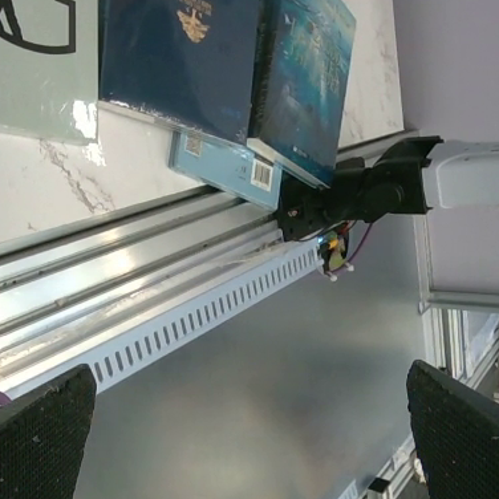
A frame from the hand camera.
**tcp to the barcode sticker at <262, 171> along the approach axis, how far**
38.0 centimetres.

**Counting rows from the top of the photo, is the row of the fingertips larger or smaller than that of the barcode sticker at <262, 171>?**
Larger.

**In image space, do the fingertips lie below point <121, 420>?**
No.

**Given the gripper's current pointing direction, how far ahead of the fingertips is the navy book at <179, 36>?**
37.0 centimetres.

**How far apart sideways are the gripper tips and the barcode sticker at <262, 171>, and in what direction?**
Right: 1.1 centimetres.

